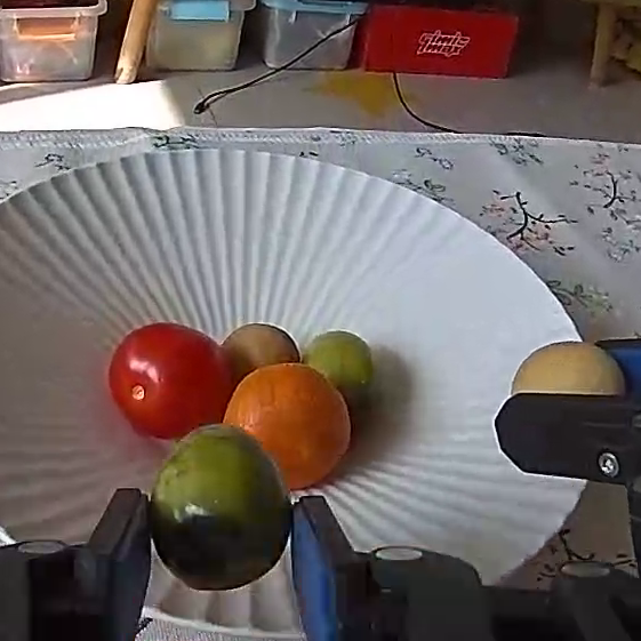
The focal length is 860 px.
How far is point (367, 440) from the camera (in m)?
0.262
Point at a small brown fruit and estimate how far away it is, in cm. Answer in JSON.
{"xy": [259, 346], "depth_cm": 26.9}
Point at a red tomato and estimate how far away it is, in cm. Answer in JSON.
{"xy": [168, 381], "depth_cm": 24.7}
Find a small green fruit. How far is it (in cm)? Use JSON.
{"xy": [339, 360], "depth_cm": 26.2}
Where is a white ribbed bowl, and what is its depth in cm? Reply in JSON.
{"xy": [63, 269], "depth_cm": 28.9}
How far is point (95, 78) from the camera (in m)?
1.222
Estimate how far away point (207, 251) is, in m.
0.315
